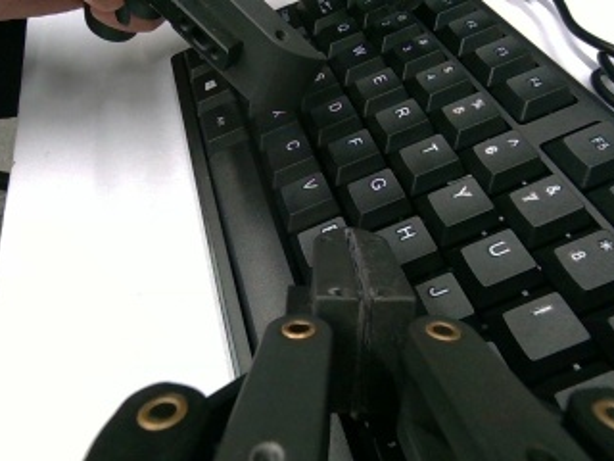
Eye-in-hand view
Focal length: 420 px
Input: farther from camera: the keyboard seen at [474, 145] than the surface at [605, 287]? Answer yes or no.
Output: yes
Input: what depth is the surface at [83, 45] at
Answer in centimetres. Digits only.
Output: 24.9
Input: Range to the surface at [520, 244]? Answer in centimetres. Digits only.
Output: 10.4
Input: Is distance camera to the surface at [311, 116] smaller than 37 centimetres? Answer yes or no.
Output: yes
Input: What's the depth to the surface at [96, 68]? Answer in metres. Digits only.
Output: 0.232
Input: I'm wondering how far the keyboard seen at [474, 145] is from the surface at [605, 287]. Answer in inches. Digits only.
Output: 2.1
